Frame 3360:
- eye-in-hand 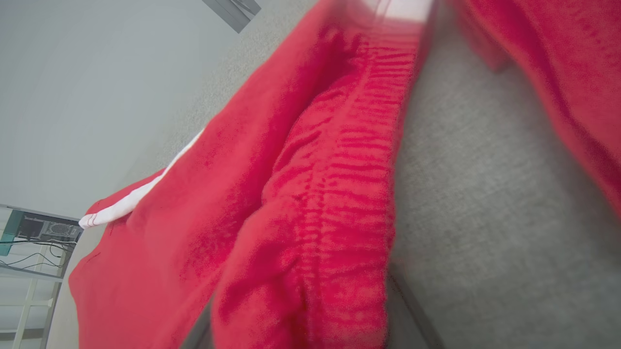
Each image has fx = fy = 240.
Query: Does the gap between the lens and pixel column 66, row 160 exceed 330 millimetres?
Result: yes
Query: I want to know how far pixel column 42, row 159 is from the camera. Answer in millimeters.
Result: approx. 613 millimetres
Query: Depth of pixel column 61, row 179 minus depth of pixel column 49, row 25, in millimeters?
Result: approx. 301 millimetres
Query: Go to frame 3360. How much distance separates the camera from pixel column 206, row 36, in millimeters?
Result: approx. 479 millimetres
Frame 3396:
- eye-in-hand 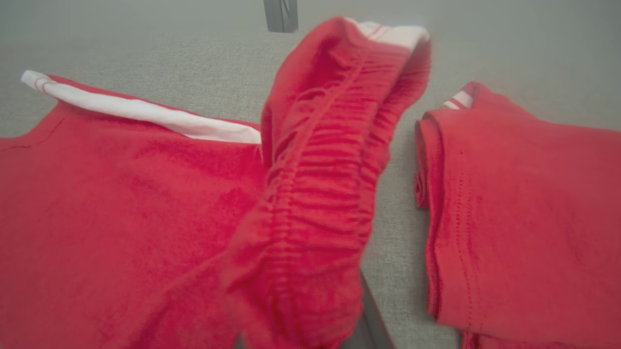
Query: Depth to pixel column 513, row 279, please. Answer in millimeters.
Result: approx. 105 millimetres
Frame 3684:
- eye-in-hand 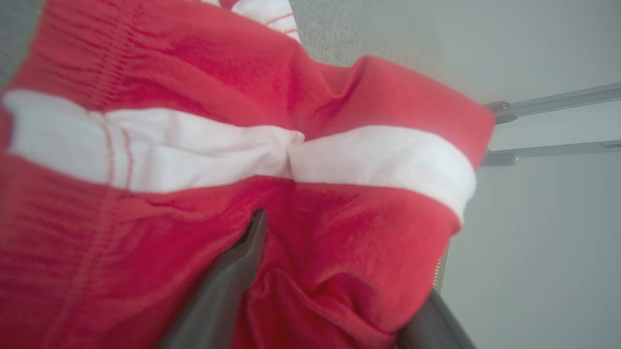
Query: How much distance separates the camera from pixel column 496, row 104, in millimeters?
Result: approx. 676 millimetres
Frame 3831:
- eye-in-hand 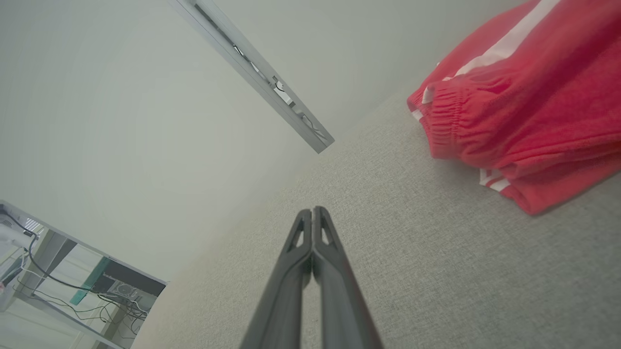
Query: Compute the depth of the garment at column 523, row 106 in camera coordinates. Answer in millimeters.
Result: approx. 138 millimetres
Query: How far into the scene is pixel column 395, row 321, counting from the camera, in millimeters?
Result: approx. 154 millimetres
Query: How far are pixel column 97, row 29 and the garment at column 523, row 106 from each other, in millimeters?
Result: approx. 741 millimetres
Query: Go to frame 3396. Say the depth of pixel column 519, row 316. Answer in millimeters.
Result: approx. 99 millimetres
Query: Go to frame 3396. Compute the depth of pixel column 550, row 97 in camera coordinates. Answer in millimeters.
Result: approx. 209 millimetres
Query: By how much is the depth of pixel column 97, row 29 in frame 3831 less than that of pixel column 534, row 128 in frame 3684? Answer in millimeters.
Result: 96 millimetres
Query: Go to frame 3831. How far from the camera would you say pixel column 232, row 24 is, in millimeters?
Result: approx. 523 millimetres
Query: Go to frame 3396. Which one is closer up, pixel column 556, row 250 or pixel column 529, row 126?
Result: pixel column 556, row 250
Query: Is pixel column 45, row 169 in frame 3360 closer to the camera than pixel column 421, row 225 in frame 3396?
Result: no
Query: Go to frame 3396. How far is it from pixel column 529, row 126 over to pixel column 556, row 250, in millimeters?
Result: approx. 80 millimetres
